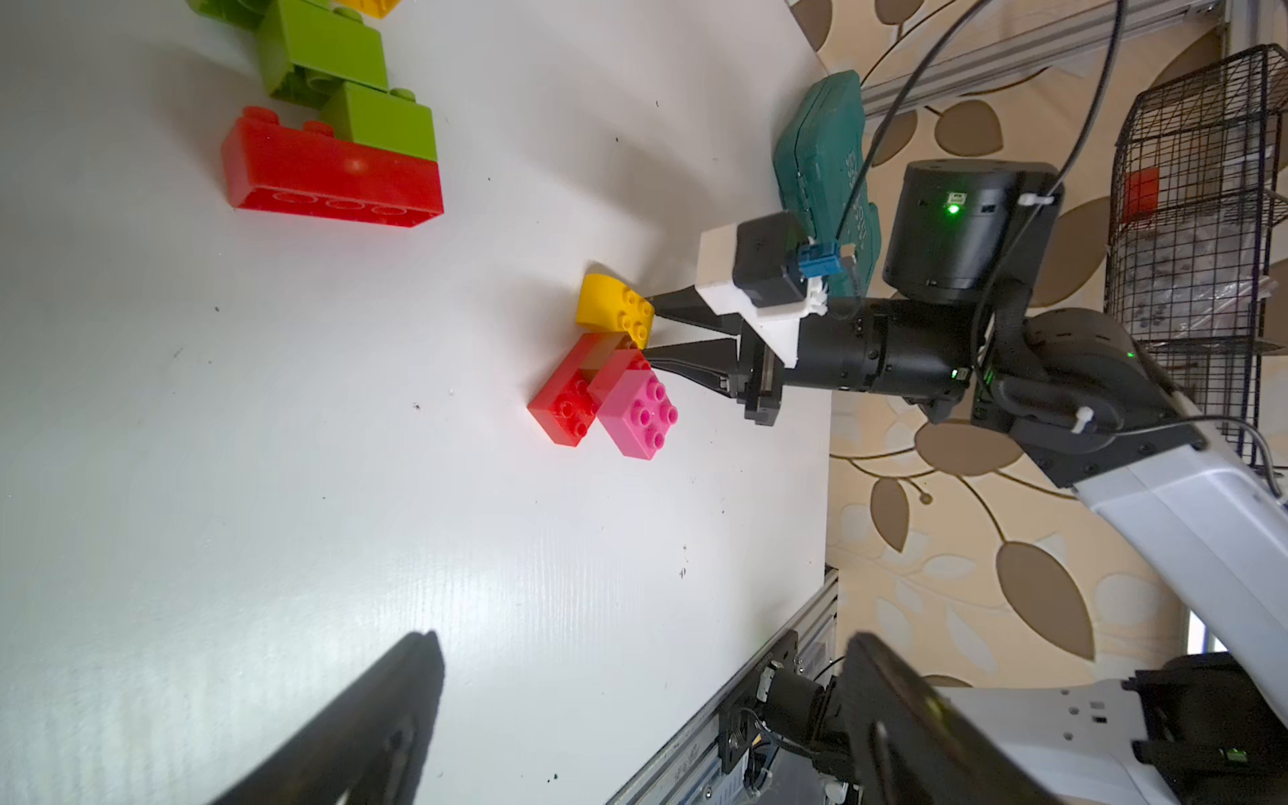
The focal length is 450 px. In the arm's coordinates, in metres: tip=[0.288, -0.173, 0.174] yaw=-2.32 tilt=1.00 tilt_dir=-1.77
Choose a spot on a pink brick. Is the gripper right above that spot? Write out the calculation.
Pink brick: pixel (637, 412)
Spot straight below the gripper: (346, 526)
Gap right in the image ≈ 0.118 m
Gap up in the image ≈ 0.044 m
Image right, in the arm's axes = (cos(yaw), sin(yaw)) = (cos(-2.32), sin(-2.32)) = (-0.681, -0.732)
Image up, in the arm's axes = (-sin(yaw), cos(yaw)) = (0.732, -0.681)
Move = gap right × image right + gap up × image up = 0.118 × (-0.681, -0.732) + 0.044 × (0.732, -0.681) = (-0.048, -0.116) m
Target = tip + move = (0.288, -0.173) + (-0.048, -0.116) = (0.240, -0.289) m
Distance to move = √((-0.048)² + (-0.116)²) = 0.126 m
Lined up (within 0.02 m)? 0.126 ≥ 0.02, so no
